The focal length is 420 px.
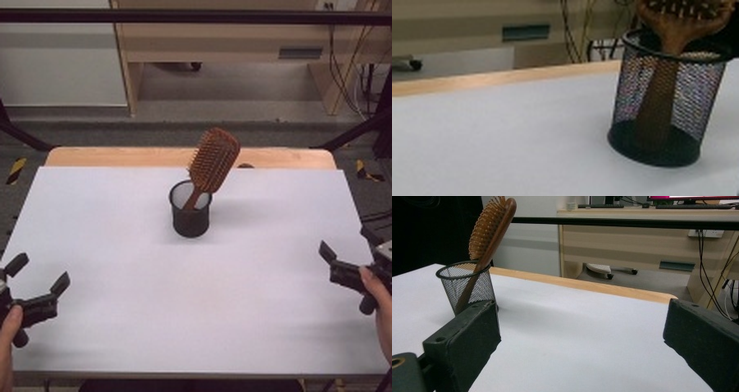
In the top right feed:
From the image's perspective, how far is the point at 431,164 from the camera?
1.084ft

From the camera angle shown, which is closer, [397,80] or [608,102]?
[608,102]

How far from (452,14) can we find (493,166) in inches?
49.25

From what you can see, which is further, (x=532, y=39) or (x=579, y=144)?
(x=532, y=39)

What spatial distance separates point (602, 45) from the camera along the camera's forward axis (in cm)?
190.6

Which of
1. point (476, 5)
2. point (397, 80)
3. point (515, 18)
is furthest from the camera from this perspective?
point (397, 80)

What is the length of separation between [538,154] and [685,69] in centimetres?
13.7

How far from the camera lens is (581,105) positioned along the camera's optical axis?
47.9 centimetres

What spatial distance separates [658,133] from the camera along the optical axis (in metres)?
0.37

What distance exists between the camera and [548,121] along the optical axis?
0.43 m

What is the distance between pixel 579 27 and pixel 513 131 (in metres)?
1.44

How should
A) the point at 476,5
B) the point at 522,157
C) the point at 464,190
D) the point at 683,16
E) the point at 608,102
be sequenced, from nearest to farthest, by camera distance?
the point at 464,190 → the point at 522,157 → the point at 683,16 → the point at 608,102 → the point at 476,5

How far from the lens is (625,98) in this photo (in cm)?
37.8

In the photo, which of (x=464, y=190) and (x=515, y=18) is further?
(x=515, y=18)

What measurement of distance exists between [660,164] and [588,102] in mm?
139

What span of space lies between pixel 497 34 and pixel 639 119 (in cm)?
131.8

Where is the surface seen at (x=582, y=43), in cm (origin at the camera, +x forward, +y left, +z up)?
(184.4, -6.6, 22.6)

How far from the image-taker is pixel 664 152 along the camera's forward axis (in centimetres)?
37.4

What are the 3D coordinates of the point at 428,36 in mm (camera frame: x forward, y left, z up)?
(1470, 493, 223)

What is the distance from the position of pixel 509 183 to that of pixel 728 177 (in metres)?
0.19

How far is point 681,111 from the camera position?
0.36 metres

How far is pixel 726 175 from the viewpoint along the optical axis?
0.38 meters

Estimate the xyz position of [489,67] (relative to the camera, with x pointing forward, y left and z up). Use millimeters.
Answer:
(2366, 430, 174)
